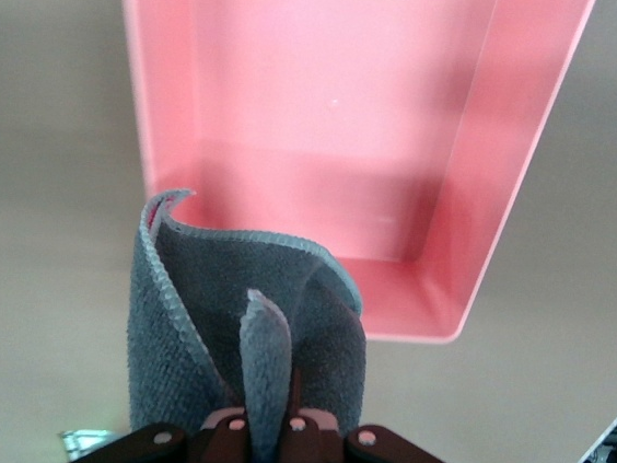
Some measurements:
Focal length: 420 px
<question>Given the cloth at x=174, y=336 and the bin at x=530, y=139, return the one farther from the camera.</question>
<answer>The bin</answer>
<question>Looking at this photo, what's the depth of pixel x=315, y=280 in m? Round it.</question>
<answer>Approx. 0.24 metres</answer>
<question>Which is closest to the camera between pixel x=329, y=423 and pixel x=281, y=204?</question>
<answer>Pixel x=329, y=423</answer>
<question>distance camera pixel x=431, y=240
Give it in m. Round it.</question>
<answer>Approx. 0.42 metres</answer>
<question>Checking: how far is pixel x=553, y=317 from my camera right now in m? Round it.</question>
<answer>Approx. 0.49 metres</answer>
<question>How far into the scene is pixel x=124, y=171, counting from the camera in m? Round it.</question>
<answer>Approx. 0.38 metres</answer>
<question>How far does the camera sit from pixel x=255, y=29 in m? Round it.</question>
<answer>Approx. 0.32 metres</answer>
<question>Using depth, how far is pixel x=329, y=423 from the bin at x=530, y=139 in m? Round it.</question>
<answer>Approx. 0.24 metres</answer>
